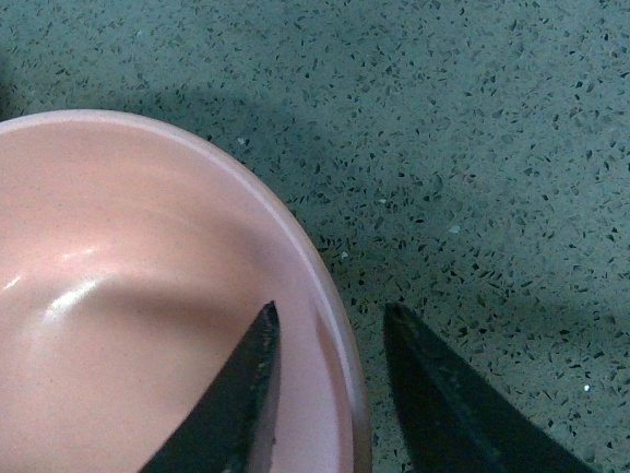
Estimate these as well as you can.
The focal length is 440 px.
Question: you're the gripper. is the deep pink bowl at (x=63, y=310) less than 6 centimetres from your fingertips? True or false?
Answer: false

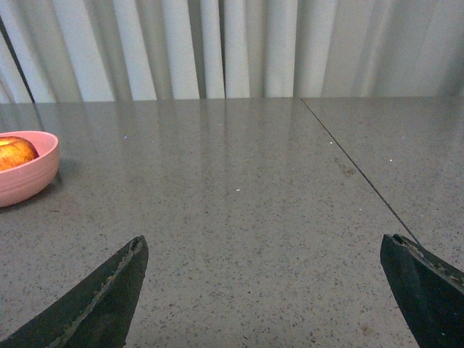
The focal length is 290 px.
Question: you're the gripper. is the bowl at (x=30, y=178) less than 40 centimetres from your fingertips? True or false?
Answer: true

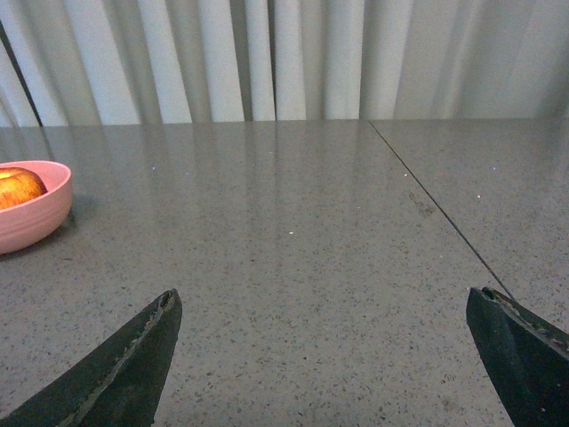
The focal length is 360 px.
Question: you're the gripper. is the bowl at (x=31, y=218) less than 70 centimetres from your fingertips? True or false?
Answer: true

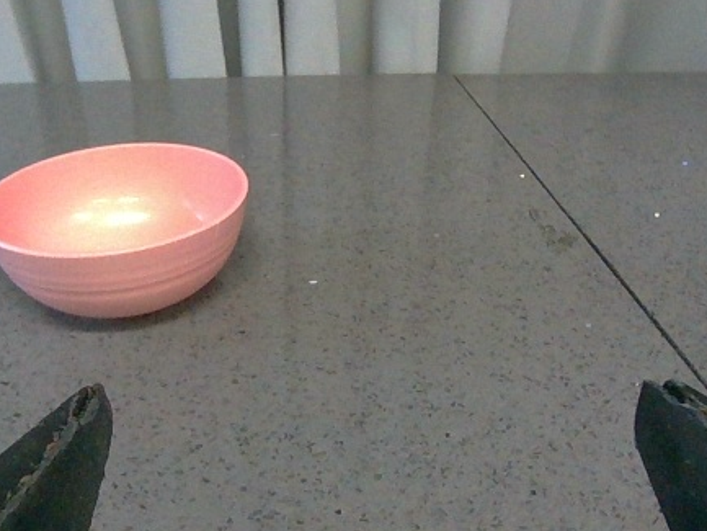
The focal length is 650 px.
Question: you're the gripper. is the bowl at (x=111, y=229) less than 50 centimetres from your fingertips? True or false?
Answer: true

